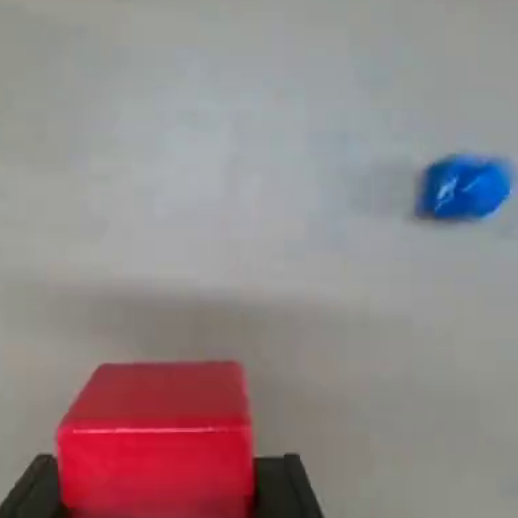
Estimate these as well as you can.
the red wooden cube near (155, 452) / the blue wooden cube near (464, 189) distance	24.7 cm
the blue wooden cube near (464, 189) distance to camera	28.3 cm
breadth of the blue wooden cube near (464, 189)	3.7 cm
